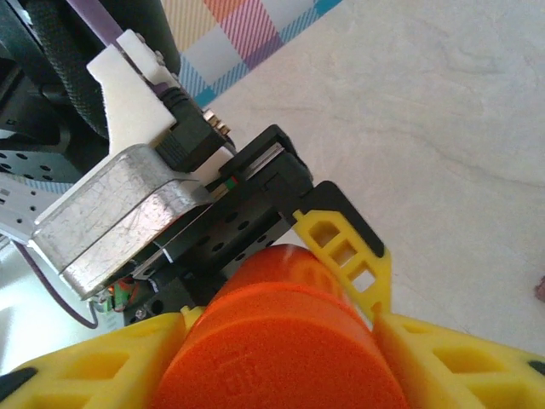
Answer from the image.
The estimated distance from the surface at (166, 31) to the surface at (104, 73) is 1.7 inches.
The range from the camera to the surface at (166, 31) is 5.9 inches.
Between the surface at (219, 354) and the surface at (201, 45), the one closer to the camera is the surface at (219, 354).
